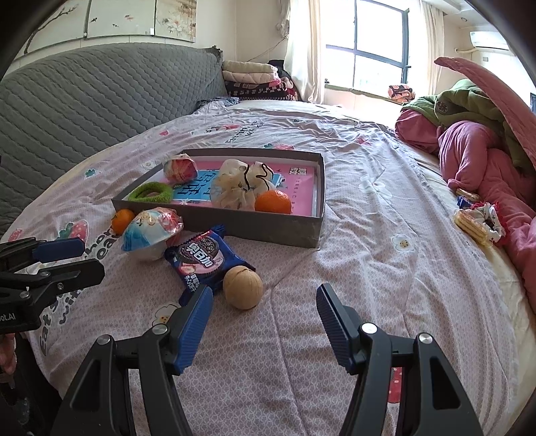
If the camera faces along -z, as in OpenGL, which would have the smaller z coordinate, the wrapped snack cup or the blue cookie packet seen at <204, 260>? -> The wrapped snack cup
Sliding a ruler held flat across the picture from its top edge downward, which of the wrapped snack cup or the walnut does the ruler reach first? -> The wrapped snack cup
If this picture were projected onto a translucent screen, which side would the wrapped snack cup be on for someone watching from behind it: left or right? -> Right
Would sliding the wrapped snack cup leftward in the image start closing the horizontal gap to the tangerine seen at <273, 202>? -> No
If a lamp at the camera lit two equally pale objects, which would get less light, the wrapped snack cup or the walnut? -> The wrapped snack cup
